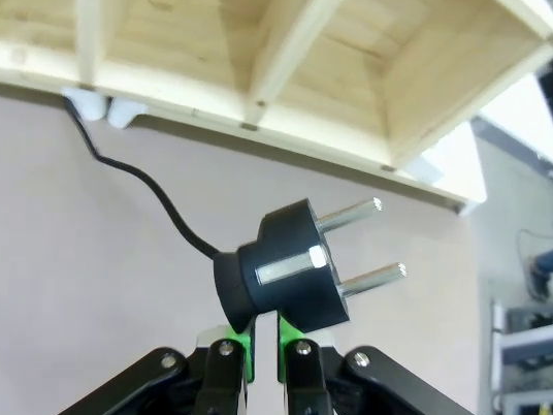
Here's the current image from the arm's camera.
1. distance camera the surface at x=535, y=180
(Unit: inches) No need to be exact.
96 in from the camera.
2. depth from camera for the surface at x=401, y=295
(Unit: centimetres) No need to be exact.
Close to 48 cm.
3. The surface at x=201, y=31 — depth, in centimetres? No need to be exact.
I'd estimate 43 cm.
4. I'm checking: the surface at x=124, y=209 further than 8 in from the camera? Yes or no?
Yes
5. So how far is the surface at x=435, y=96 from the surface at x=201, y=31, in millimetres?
Straight line: 297 mm.
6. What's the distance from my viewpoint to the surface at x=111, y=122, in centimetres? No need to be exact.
41 cm.
